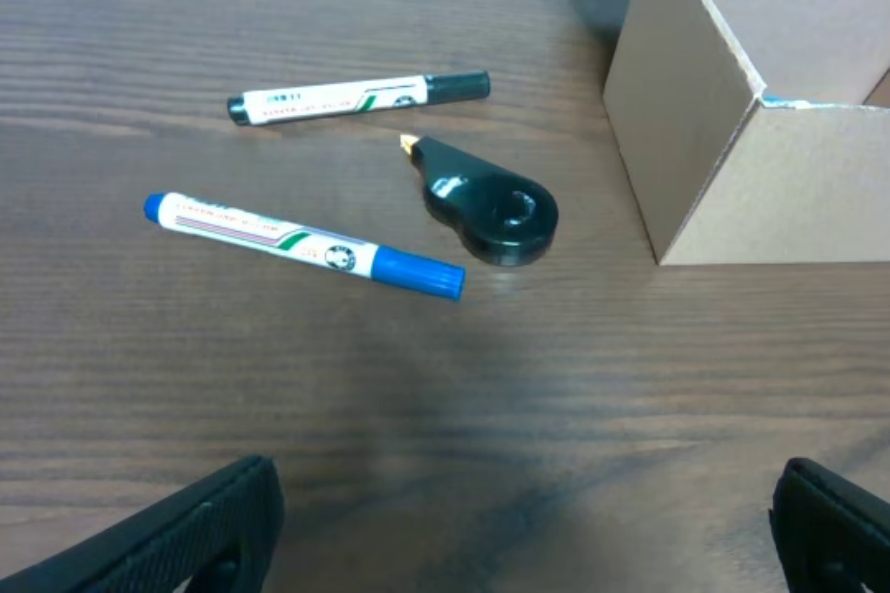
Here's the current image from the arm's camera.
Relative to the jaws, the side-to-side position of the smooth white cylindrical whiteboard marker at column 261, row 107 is 13.2 cm left.
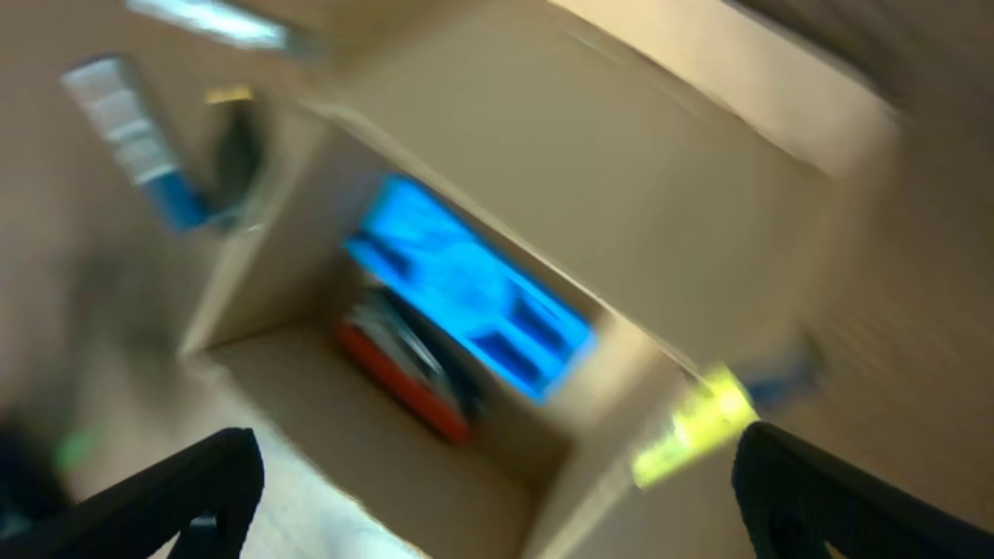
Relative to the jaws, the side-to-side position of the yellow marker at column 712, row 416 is 8.1 cm right.
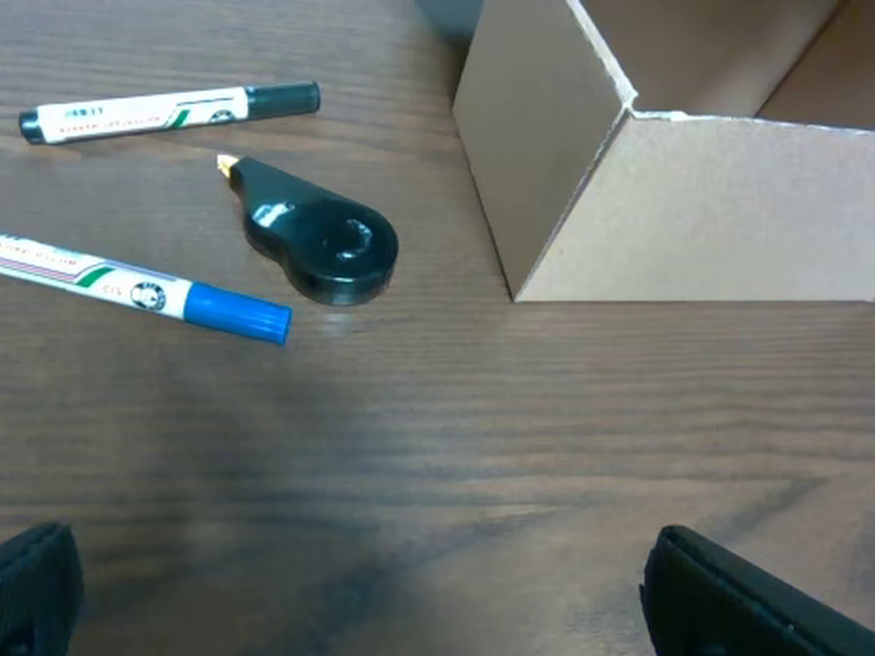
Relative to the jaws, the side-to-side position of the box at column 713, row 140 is 11.4 cm right.
